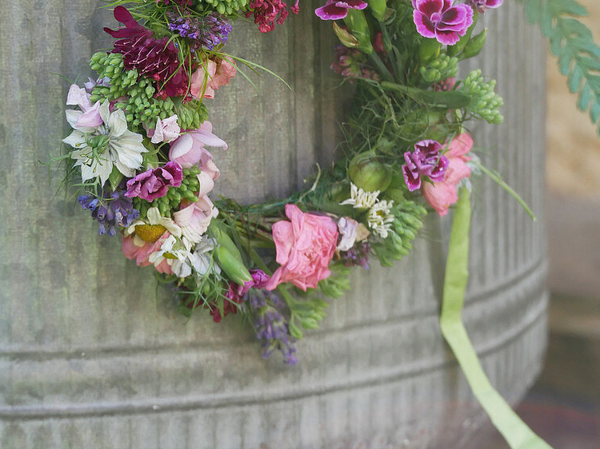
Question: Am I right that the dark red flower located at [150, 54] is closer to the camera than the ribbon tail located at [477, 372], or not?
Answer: yes

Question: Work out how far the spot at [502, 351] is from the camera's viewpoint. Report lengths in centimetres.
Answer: 65.8 cm

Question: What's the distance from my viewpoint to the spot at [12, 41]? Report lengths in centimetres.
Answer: 56.1 cm

